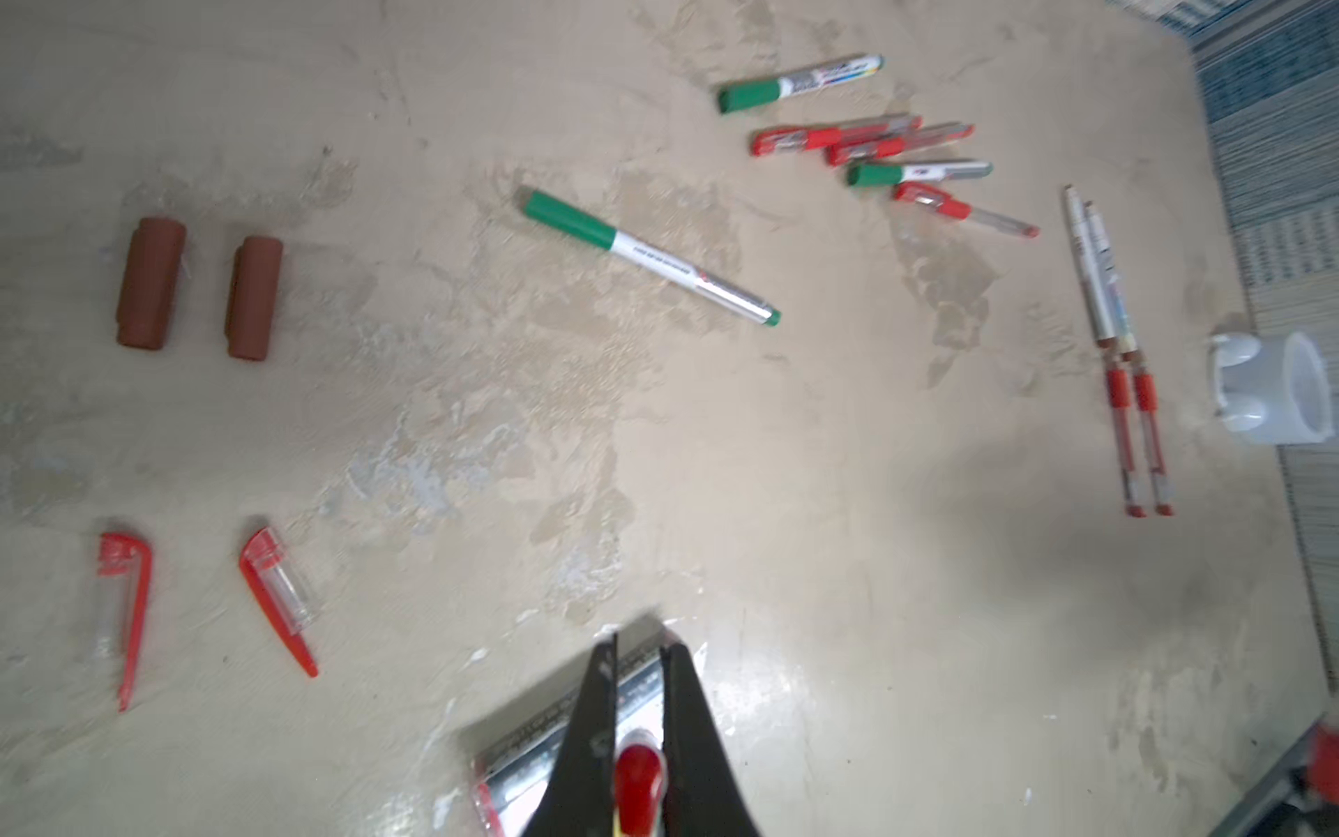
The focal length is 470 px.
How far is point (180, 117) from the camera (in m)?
0.17
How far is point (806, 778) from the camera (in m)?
0.24
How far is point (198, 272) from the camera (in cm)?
17.1
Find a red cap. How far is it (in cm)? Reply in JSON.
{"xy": [639, 783], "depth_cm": 6.2}
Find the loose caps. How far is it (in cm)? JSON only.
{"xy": [252, 298], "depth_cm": 16.8}
